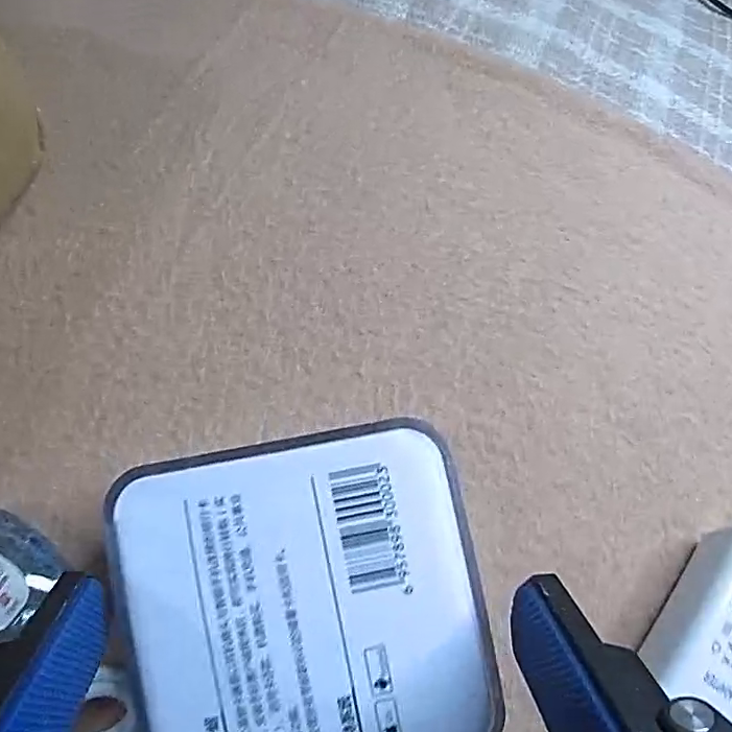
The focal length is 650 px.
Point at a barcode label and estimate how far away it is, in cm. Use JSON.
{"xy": [364, 513], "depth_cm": 12.0}
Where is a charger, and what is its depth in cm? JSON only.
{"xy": [730, 635], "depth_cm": 11.2}
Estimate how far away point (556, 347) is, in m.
0.154
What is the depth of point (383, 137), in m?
0.172
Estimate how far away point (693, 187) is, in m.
0.168
